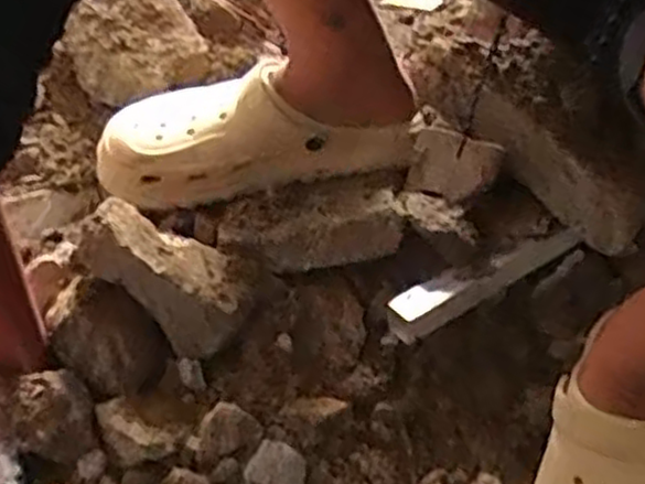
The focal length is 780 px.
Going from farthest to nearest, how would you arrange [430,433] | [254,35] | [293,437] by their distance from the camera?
[254,35] → [430,433] → [293,437]

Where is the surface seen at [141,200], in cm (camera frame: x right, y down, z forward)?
(-14.8, -3.4, 64.5)

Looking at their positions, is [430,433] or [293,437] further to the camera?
[430,433]

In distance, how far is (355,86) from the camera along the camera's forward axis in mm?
643

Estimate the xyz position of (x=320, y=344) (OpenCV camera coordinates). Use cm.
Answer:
(-0.2, 8.0, 60.2)

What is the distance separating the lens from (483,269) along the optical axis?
2.039 feet

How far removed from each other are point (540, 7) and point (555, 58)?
0.467 feet

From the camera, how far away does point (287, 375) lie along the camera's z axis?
0.579 meters

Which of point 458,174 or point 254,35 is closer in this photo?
point 458,174

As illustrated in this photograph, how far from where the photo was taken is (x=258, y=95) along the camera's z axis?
62.4 cm

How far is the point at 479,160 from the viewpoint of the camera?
62.4cm

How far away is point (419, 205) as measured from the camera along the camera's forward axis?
629mm

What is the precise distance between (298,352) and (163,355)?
0.106 metres

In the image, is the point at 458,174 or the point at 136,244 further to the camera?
the point at 458,174

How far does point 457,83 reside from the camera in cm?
67.3

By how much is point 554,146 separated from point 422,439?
0.250m

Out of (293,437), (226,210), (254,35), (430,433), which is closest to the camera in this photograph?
(293,437)

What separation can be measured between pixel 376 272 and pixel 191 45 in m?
0.285

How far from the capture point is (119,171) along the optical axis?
2.073 feet

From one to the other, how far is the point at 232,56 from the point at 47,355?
345 mm

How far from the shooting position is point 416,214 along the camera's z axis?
2.043 feet

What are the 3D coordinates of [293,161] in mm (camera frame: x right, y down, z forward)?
(-24, -67, 653)

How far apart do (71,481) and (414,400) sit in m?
0.258
